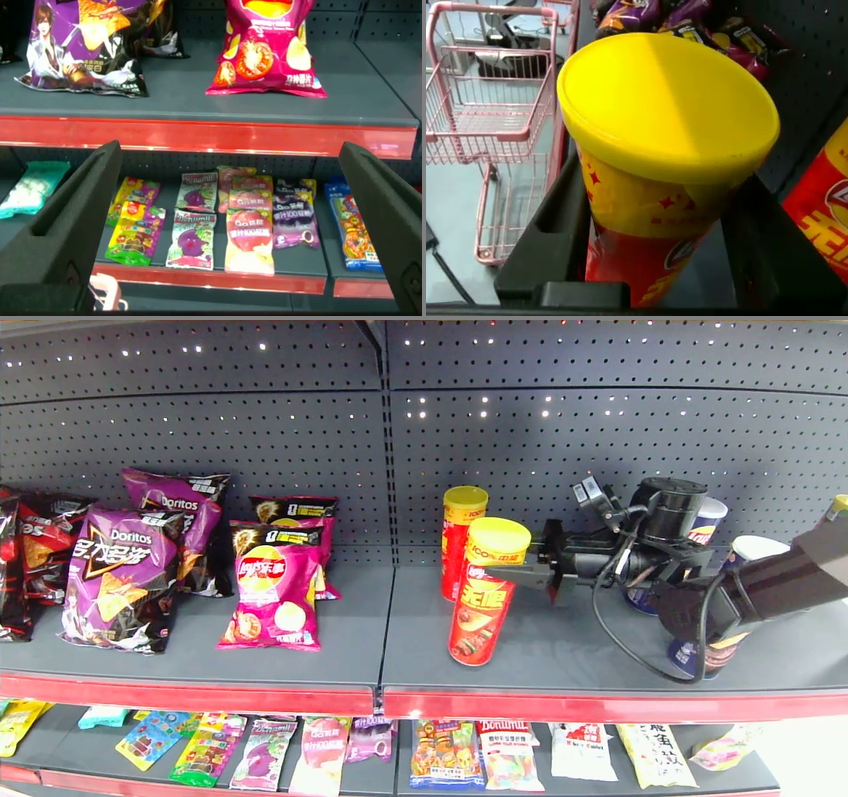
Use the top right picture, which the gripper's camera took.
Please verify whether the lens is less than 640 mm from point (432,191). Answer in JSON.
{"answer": false}
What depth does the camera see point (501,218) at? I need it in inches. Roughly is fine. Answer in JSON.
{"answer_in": 54}
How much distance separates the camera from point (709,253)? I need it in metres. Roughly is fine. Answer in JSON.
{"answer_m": 0.32}
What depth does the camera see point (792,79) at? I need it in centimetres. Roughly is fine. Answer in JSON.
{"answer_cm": 38}
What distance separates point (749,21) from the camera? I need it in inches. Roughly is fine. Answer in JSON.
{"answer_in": 17}
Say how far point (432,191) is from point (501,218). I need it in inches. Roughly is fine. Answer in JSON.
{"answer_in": 19}
